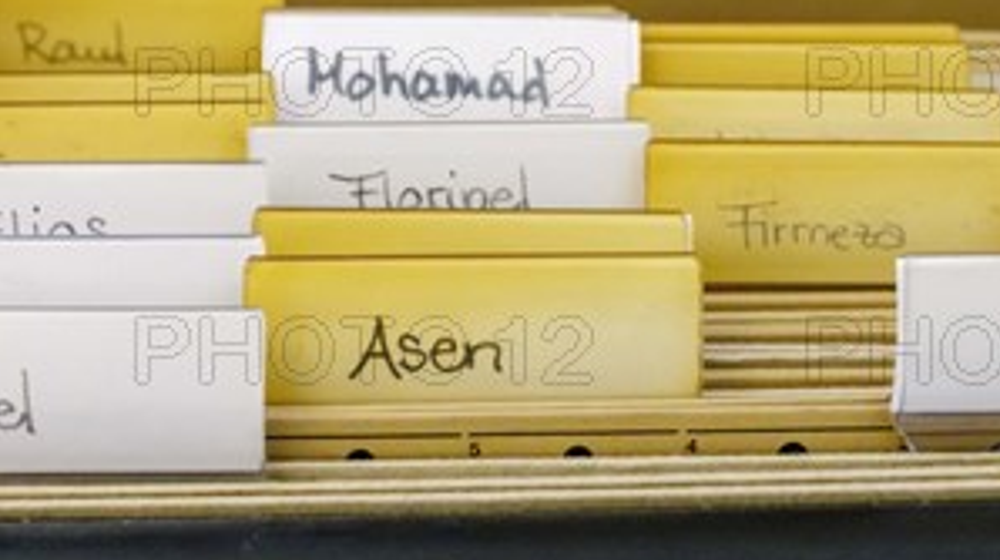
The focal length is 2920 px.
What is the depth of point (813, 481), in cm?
39.1
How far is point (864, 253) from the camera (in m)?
0.435
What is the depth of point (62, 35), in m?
0.470
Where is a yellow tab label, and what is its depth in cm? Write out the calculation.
Pixel: (478, 326)
Endpoints: (270, 326), (699, 330)
Size in the image = sqrt((699 - 270)**2 + (330 - 326)**2) = 429 px
Physical size ~ 5.9 cm
Distance = focal length * physical size / size in the image = 2920 * 5.9 / 429 = 40.2 cm
